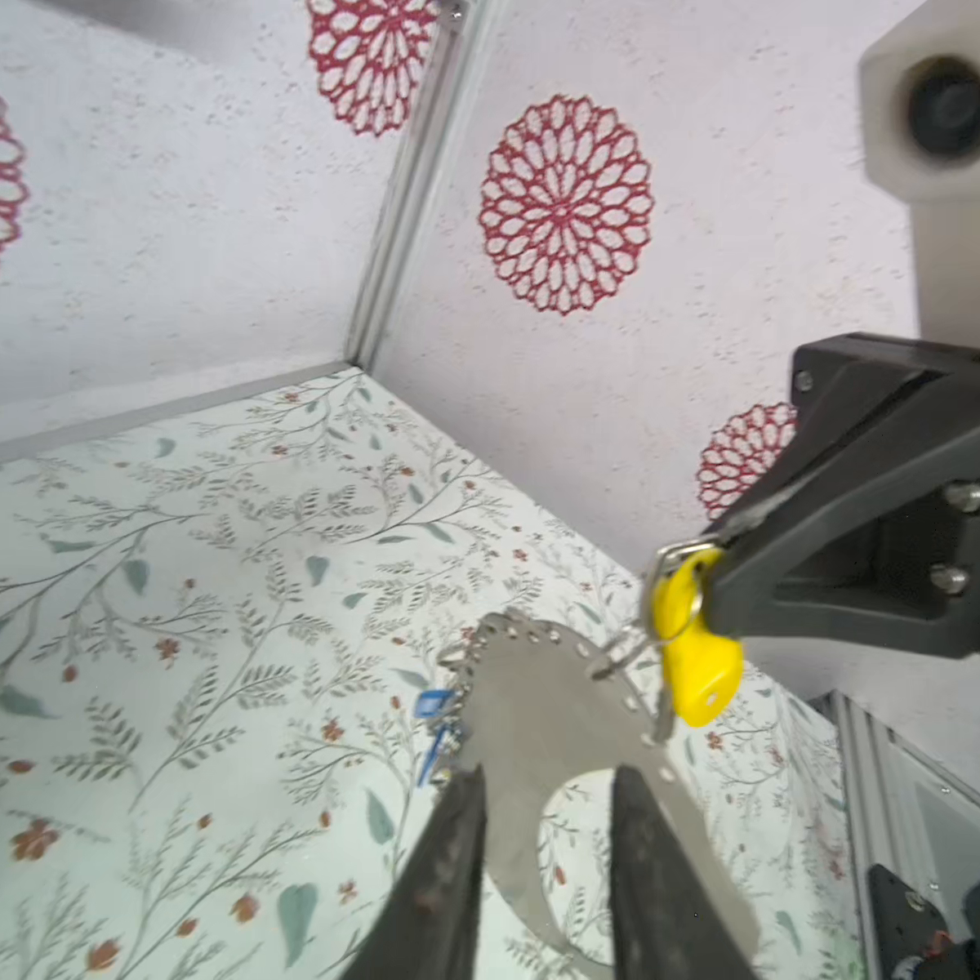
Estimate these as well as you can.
**Sighting down the gripper, is the yellow tag located at 703,658 within 2 centimeters of that line?
A. Yes
B. No**
B

**How far forward is the blue tag located at 431,702, measured from the fingertips along where the gripper points?
A. 22.7 centimeters
B. 45.0 centimeters**
A

**Along the direction of approach, how far does the yellow tag located at 703,658 lie ahead of the tips?
A. 3.6 centimeters
B. 1.7 centimeters**
A

**left or right of the gripper, the blue tag located at 431,702?
A. left
B. right**
A

